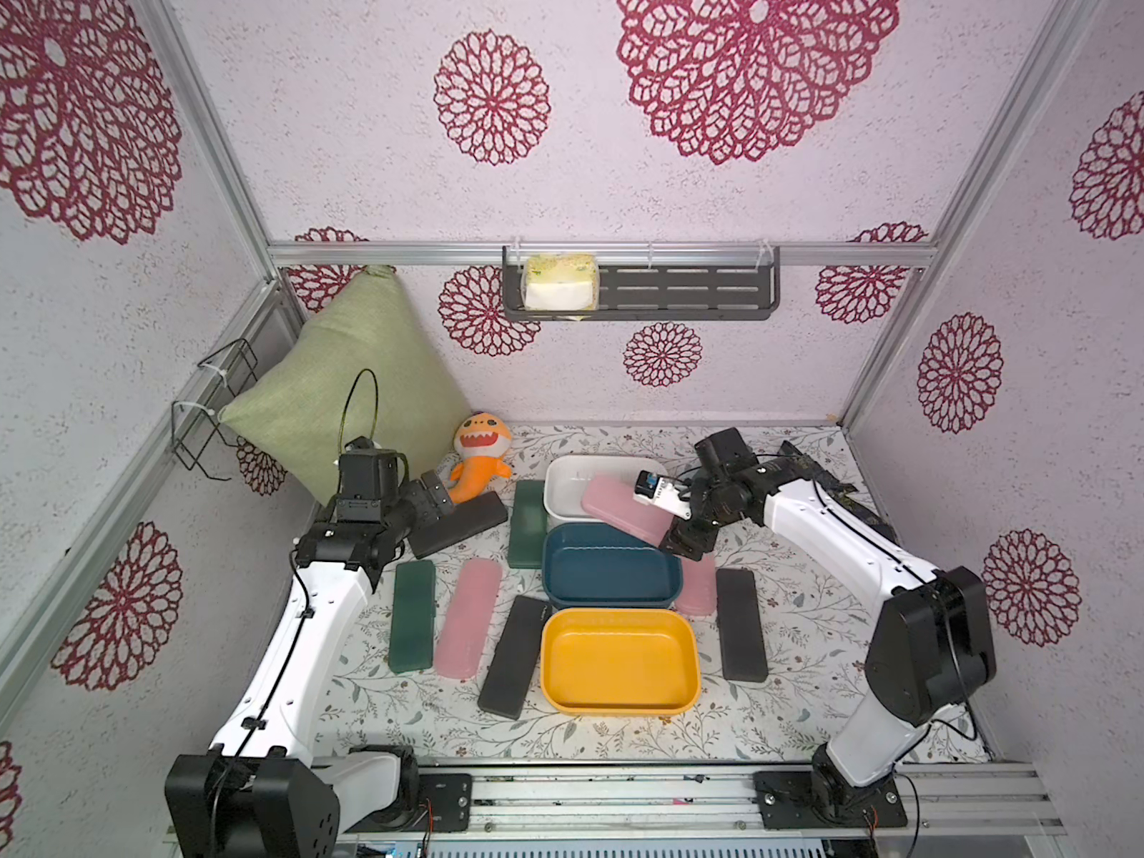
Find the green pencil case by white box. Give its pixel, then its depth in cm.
(529, 523), 105.5 cm
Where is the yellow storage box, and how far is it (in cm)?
(646, 659), 87.8 cm
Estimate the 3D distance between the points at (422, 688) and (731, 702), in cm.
49.8
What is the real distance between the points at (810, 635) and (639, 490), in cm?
42.2
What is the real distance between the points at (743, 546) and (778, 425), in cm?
37.1
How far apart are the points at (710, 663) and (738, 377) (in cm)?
63.5
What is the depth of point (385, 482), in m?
0.611
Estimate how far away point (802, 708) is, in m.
0.841
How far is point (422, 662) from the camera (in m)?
0.870
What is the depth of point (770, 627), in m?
0.927
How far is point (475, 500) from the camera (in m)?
1.076
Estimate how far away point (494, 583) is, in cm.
97.2
